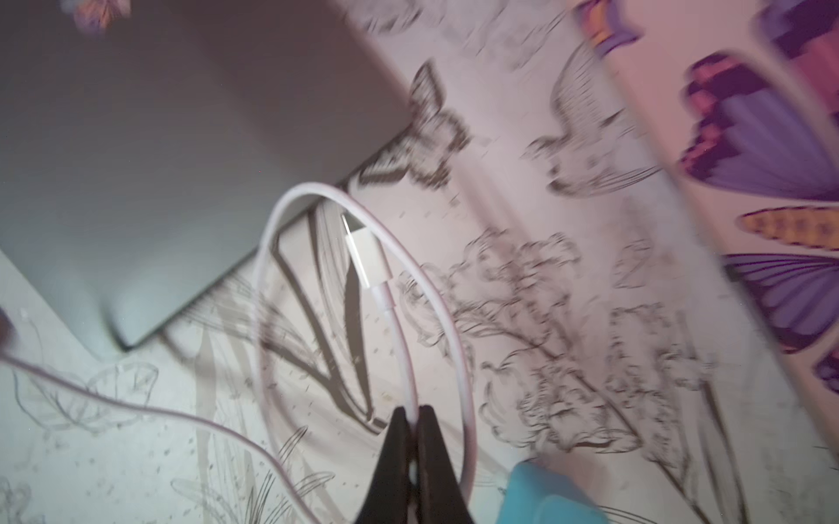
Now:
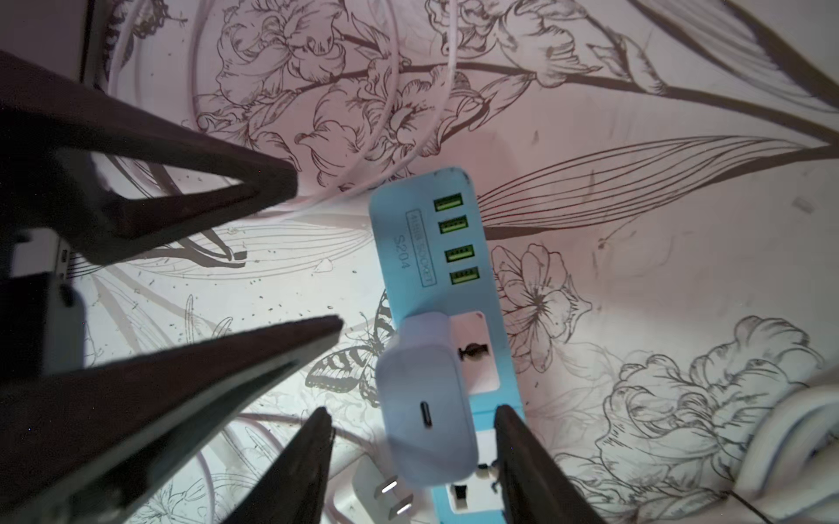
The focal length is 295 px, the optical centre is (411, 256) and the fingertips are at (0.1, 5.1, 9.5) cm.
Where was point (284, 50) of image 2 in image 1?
[512, 293]
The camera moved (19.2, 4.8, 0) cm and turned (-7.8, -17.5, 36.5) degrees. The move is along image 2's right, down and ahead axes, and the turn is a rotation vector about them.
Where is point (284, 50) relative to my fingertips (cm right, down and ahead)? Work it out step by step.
Match in image 1: (512, 293)
Lens distortion: small
Without the rotation = (512, 293) rotated by (7.8, 17.5, -36.5) degrees = (613, 147)
Parallax in x = 613 - 284 = 329 px
Pixels from centre = 613 - 411 = 202 px
Depth = (focal length * move right - pixels from centre * move ahead) / parallax = (295 * 19.2 - 202 * 0) / 329 = (5664 - 0) / 329 = 5664 / 329 = 17.2 cm
Right of the camera ~ -7.4 cm
Down from the camera ~ -11.2 cm
From the fingertips = (right, down, depth) - fingertips = (-7.4, -11.2, 17.2) - (0.1, 5.1, 9.5) = (-7.5, -16.3, 7.7) cm
Between the fingers? no
